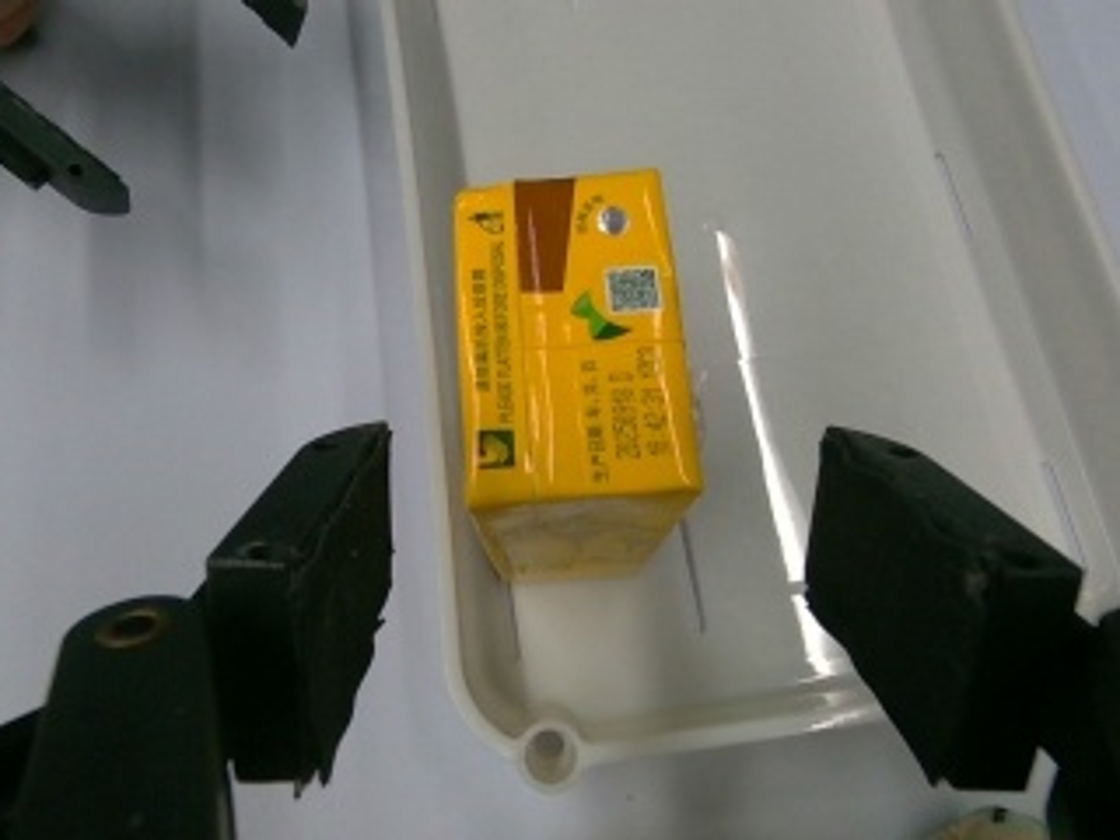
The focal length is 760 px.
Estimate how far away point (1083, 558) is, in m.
0.230
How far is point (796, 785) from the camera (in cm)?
21.2
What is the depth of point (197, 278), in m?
0.264
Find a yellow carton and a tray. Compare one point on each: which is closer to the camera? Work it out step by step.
Yellow carton: at (579, 365), depth ≈ 13.5 cm
Tray: at (1118, 369), depth ≈ 22.3 cm
Comparison: 13.5 < 22.3
Answer: yellow carton
